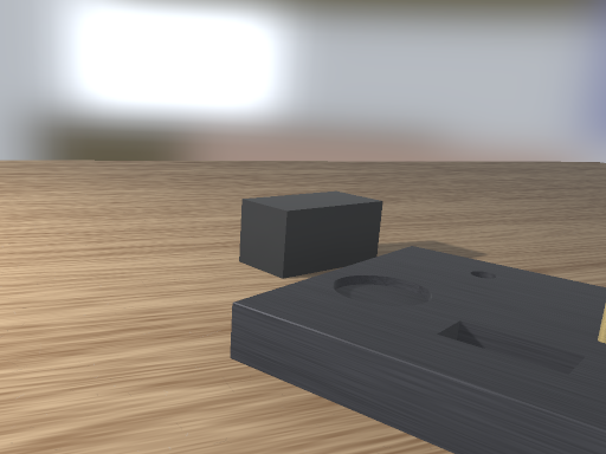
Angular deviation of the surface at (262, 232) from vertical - 0°
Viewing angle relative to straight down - 78°
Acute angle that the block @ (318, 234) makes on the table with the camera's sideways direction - 43°
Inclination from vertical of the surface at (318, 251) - 0°
